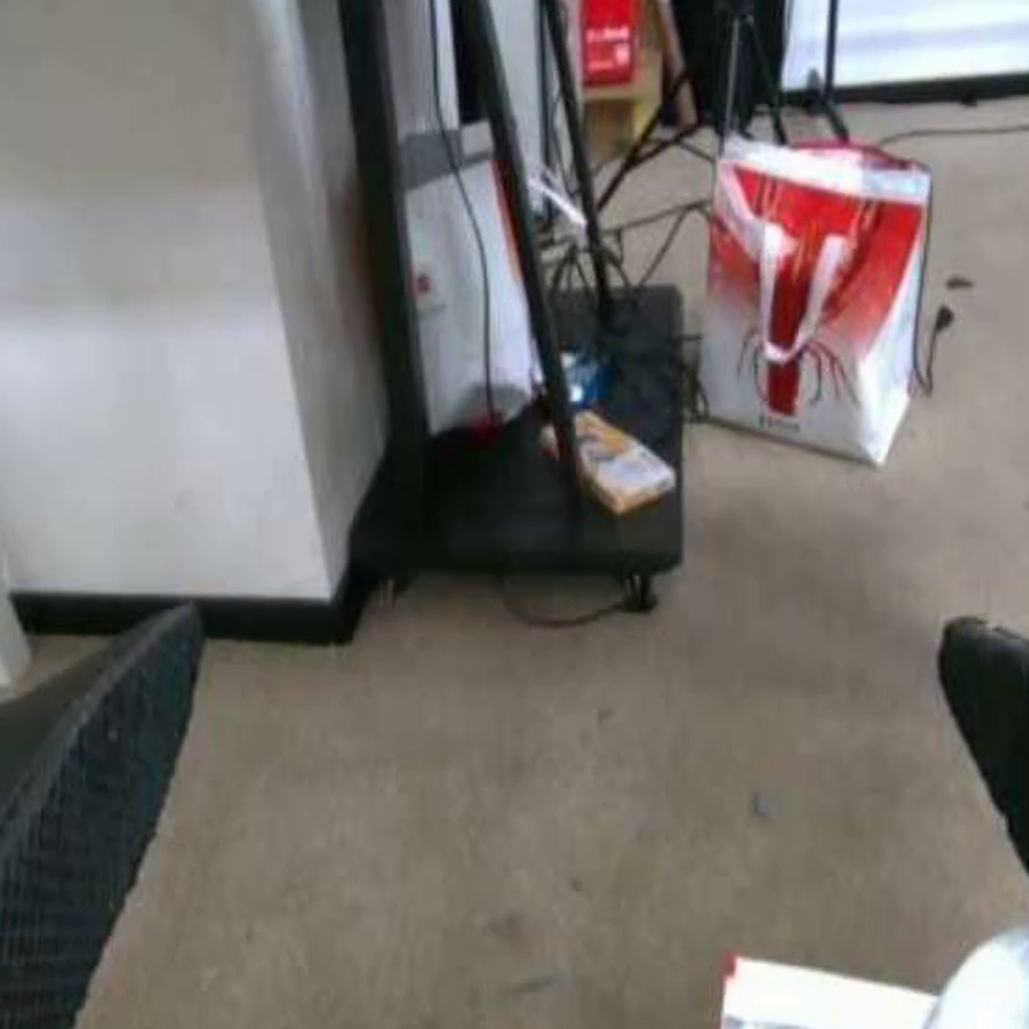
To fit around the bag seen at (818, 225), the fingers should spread twenty-eight centimetres.
